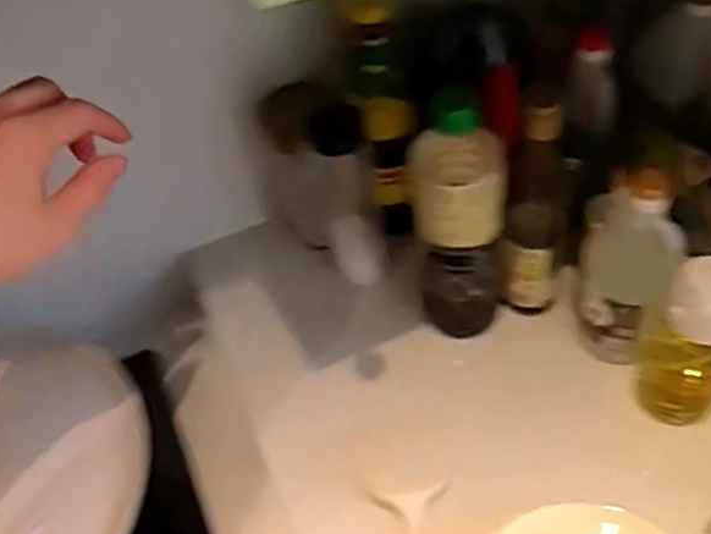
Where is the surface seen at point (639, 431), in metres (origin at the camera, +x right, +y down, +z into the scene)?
(0.308, 0.179, 0.817)

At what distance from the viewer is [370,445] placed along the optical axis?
0.774 meters

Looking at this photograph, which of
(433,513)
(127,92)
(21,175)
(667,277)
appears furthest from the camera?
(127,92)

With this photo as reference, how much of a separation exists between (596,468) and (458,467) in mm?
158

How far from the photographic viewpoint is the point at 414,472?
790mm

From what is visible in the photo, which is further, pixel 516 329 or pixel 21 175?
pixel 516 329

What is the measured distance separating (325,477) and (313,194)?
0.922ft

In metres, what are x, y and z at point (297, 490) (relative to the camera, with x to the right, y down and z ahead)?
(-0.056, 0.218, 0.762)

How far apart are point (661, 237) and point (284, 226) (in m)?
0.402

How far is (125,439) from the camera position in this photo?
669 mm

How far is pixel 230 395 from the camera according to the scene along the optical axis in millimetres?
813

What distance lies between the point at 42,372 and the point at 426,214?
365mm

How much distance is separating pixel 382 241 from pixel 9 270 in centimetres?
43.5

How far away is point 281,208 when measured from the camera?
853 mm

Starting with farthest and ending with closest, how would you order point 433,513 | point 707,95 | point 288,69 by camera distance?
point 288,69
point 433,513
point 707,95

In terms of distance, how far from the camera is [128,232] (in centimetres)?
98.1

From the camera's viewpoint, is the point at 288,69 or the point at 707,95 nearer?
the point at 707,95

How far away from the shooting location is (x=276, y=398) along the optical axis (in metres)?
0.785

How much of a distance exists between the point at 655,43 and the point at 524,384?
1.162 feet

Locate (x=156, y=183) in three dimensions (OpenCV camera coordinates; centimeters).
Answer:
(-22.9, -9.5, 97.0)

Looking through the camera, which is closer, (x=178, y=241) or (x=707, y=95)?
(x=707, y=95)

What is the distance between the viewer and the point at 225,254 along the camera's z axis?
35.20 inches

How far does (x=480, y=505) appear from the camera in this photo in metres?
0.810
